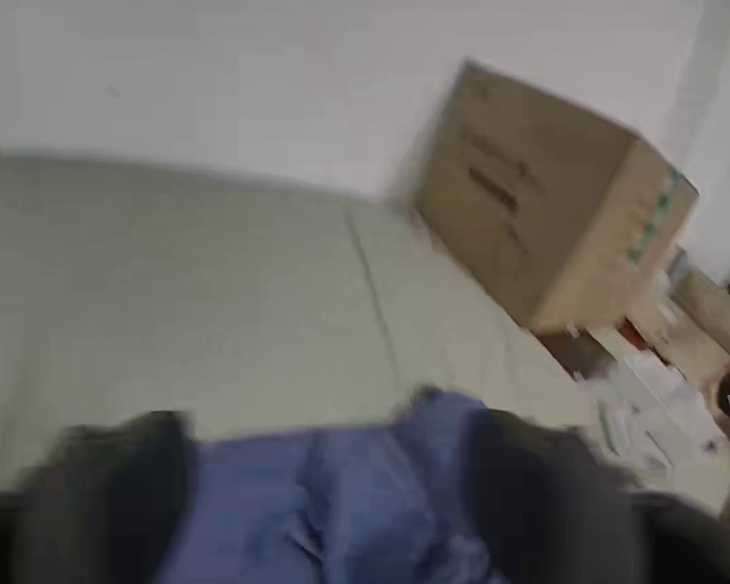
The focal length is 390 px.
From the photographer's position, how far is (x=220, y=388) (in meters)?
0.455

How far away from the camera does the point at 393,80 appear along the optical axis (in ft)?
3.192

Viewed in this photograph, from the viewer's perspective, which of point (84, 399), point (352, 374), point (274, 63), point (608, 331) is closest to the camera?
point (84, 399)

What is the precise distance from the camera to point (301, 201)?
101.1 cm

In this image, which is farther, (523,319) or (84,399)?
(523,319)

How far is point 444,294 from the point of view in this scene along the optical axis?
2.861 feet

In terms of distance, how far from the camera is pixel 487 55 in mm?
1020

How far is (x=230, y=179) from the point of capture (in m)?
0.970

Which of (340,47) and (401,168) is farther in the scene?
(401,168)

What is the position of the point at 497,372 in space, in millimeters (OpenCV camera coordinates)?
(246, 152, 692)

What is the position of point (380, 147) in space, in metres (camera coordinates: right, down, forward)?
(0.052, -0.426, 1.093)

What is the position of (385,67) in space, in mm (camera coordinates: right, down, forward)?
(67, -608, 938)

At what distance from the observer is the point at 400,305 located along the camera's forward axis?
76.2 centimetres

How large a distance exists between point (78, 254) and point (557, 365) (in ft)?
3.153

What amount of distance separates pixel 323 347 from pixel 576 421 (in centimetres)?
49.4

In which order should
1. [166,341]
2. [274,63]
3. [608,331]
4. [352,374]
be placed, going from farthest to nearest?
[608,331], [274,63], [352,374], [166,341]

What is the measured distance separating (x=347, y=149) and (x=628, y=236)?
30.94 inches

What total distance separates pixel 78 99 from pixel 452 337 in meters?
1.004

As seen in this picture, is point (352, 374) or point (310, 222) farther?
point (310, 222)

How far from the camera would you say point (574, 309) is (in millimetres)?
878

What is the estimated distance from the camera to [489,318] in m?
0.851

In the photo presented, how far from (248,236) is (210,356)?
0.350 meters

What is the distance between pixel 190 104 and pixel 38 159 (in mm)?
429
